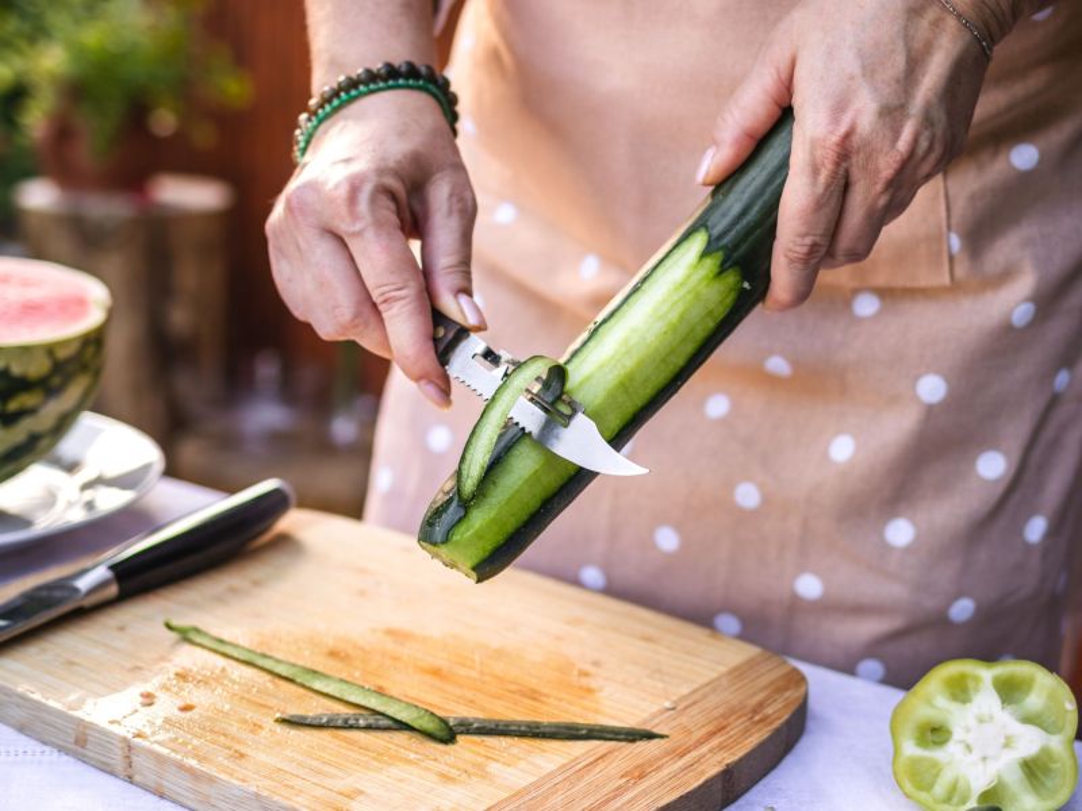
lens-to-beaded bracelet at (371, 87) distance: 93.5 centimetres.
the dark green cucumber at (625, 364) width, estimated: 4.3 centimetres.
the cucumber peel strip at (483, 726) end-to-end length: 15.9 centimetres.
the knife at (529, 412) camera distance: 82.3 centimetres.
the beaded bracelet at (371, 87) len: 7.2 centimetres.
